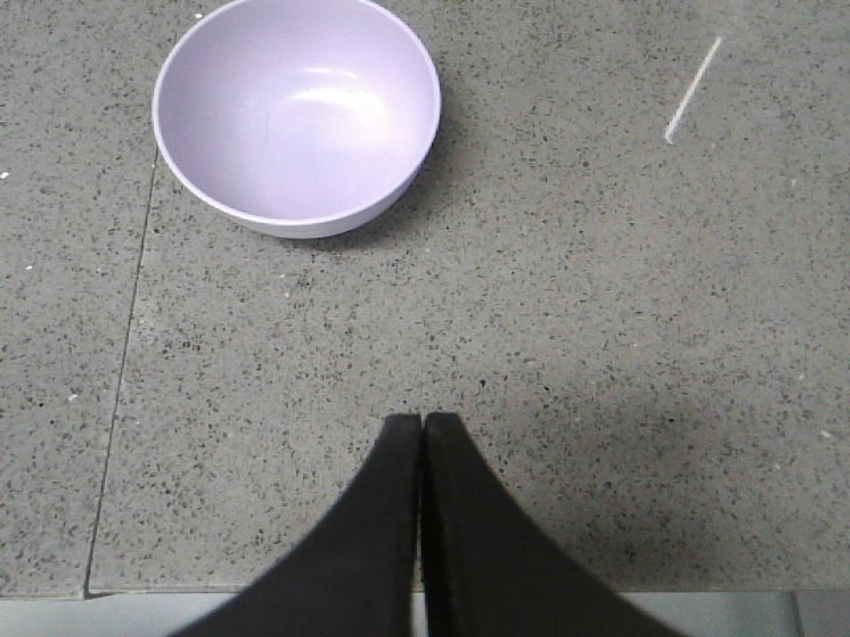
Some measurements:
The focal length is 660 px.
Query: Teleop check — nudging the hand 20 cm forward, would it still be short of the bowl located at [296, 106]? (Y/N)
Result: Y
Query: What lateral offset separates the bowl located at [296, 106] from the gripper's fingertips in cm?
Result: left 6.6
